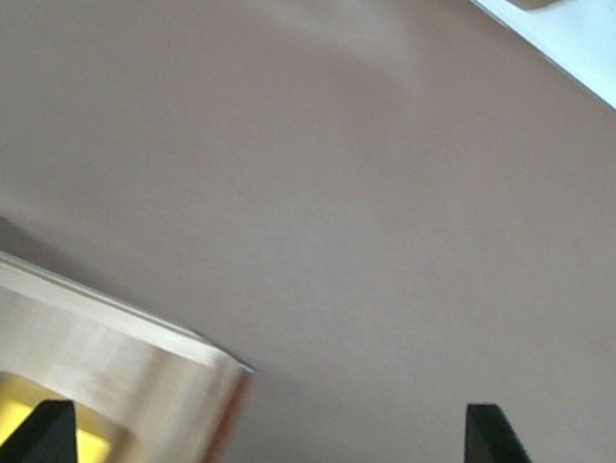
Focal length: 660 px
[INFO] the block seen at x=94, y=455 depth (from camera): 35.8 cm
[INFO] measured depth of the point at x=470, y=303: 59.9 cm
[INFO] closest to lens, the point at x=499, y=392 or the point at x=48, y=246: the point at x=48, y=246
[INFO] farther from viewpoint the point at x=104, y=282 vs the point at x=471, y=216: the point at x=471, y=216
